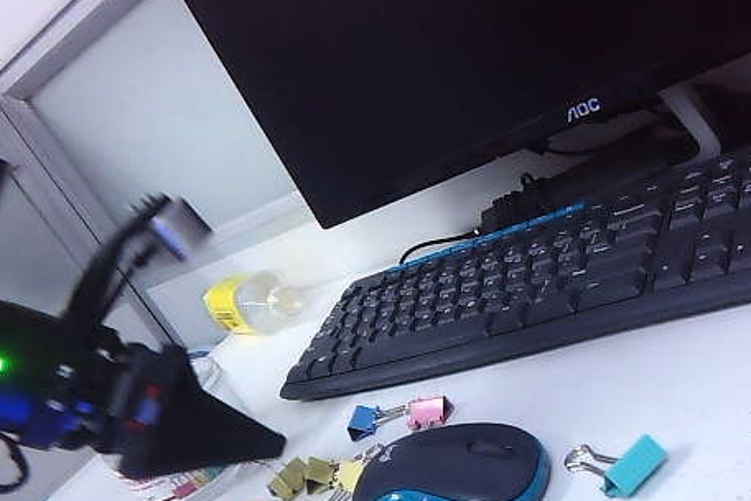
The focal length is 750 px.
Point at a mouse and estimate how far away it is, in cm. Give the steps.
Position in the image: (460, 482)
Edges: (353, 496), (549, 471)
Size in pixels = √((549 − 353)² + (496 − 471)²) = 198 px
Physical size ≈ 9.2 cm
Depth = focal length × physical size ÷ size in pixels = 750 × 9.2 ÷ 198 = 34.8 cm
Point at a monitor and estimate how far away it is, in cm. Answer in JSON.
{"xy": [391, 73], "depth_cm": 54.3}
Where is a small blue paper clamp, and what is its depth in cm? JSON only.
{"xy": [628, 472], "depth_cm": 29.4}
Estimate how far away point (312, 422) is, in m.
0.530
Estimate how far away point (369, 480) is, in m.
0.350
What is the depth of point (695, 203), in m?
0.430
